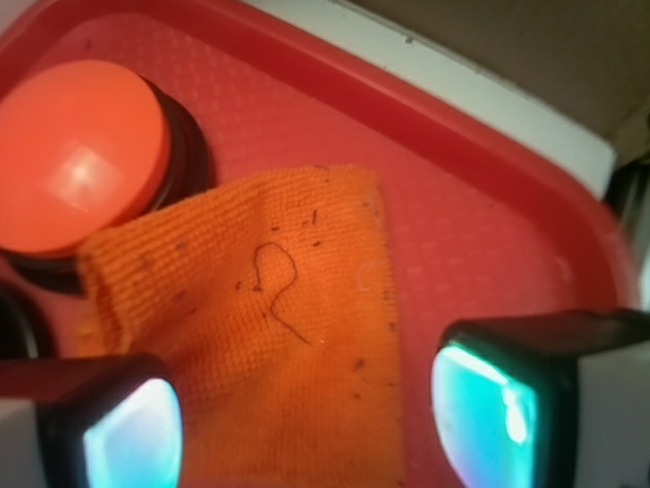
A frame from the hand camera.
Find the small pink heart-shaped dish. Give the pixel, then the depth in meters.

Small pink heart-shaped dish not visible.

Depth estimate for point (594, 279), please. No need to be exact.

0.13 m.

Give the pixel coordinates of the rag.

(273, 340)

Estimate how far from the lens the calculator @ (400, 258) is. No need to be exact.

Can't see any calculator.

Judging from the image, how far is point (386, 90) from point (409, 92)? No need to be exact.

0.01 m.

